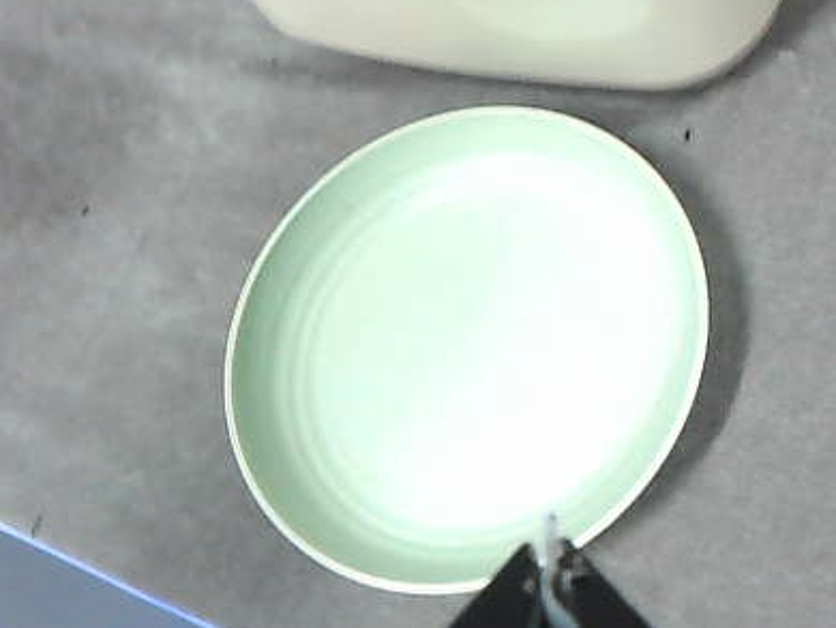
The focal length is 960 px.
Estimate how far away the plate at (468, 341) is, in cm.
37.0
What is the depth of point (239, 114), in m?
0.469
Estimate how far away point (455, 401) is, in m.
0.383
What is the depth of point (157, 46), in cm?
50.0
